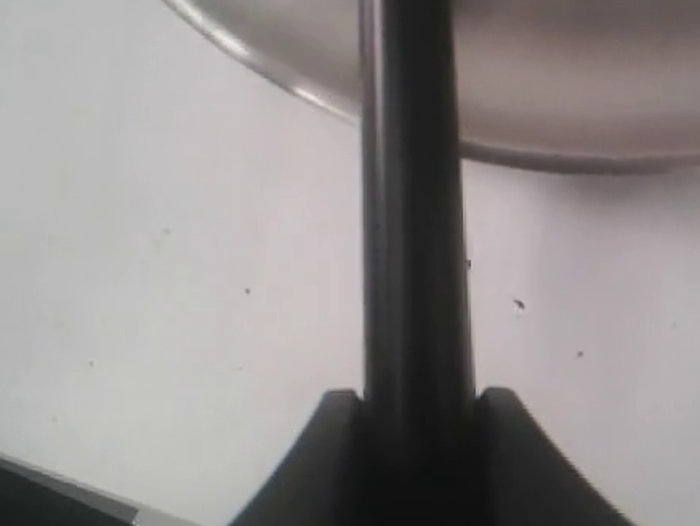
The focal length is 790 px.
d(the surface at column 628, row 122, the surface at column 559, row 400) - 0.059 m.
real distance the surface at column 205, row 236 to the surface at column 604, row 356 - 0.091 m.
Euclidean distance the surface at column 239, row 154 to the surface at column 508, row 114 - 0.061 m.
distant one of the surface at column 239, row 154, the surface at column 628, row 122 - The surface at column 239, row 154.
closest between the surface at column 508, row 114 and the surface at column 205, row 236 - The surface at column 508, row 114.
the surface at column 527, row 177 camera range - 0.163 m.
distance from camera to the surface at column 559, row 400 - 0.166 m.
